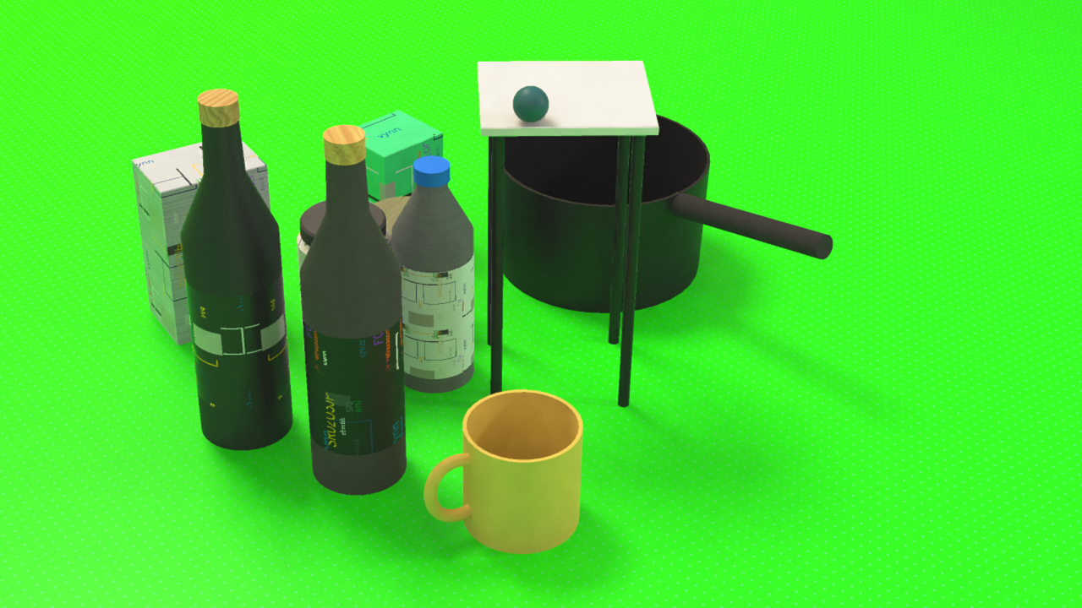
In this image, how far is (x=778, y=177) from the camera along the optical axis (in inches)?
71.74

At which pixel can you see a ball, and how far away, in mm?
(530,104), 1304 mm

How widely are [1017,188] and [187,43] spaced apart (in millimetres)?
978

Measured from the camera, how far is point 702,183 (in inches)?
62.31

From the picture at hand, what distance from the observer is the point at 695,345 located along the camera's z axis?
5.103ft

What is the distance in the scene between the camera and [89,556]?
1303 millimetres

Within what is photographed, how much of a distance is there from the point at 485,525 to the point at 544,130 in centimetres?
30.4

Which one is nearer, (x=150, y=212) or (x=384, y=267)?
(x=384, y=267)

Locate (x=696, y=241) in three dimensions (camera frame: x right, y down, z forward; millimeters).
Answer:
(146, -58, 1622)

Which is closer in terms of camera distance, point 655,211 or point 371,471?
point 371,471

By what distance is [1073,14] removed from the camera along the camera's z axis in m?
2.200

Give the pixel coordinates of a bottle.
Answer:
[435, 282]

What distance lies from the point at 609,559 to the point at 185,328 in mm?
462

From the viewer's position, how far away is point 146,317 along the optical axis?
5.172ft

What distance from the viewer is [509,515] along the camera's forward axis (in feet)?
4.250

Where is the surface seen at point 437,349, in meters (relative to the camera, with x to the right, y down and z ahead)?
(-0.087, 0.038, 1.462)

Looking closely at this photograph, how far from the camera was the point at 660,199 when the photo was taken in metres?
1.544

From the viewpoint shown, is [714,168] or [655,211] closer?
[655,211]

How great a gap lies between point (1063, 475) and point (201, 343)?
0.704 m
